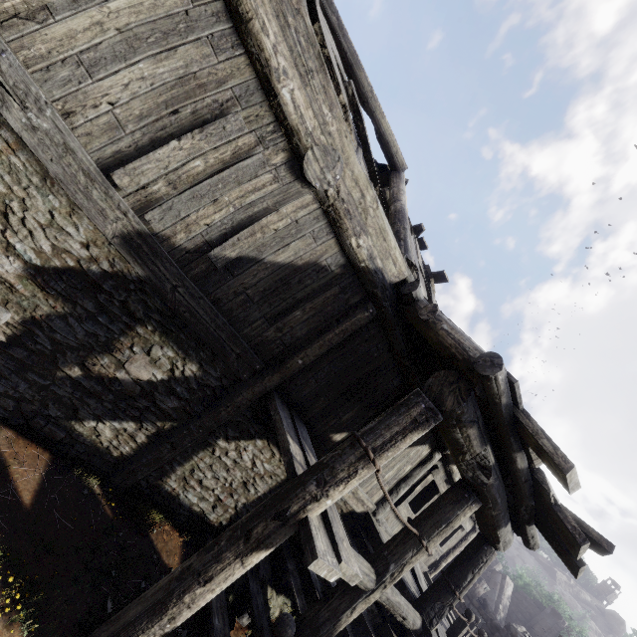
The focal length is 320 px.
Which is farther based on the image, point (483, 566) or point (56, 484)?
point (483, 566)

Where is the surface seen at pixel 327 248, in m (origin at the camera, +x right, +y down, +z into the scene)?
(0.14, -1.05, 4.79)

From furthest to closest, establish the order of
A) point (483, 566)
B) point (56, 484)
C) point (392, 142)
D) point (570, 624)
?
point (570, 624) > point (392, 142) > point (483, 566) > point (56, 484)

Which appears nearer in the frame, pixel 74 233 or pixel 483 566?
pixel 74 233

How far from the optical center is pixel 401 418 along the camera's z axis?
11.5ft

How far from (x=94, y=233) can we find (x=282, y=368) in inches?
120

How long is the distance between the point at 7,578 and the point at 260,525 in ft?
7.81

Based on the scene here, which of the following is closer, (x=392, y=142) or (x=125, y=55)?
(x=125, y=55)

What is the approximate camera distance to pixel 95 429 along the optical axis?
173 inches

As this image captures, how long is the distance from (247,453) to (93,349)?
2958 mm

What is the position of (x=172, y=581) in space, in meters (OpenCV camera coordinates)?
(-1.44, 2.61, 3.15)

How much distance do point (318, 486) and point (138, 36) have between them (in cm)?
489

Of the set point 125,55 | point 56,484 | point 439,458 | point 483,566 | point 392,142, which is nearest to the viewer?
point 125,55

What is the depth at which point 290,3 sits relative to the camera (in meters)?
3.53

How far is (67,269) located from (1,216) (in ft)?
2.32

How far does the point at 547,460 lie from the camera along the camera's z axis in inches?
133

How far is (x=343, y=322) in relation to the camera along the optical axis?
5.25 metres

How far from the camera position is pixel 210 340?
14.8 ft

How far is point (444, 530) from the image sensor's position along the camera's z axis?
4.57 metres

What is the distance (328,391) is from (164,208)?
12.6ft

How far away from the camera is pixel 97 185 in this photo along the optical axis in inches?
133

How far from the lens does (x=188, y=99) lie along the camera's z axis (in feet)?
11.5

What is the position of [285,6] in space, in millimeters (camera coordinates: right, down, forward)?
(-369, -3450, 3521)
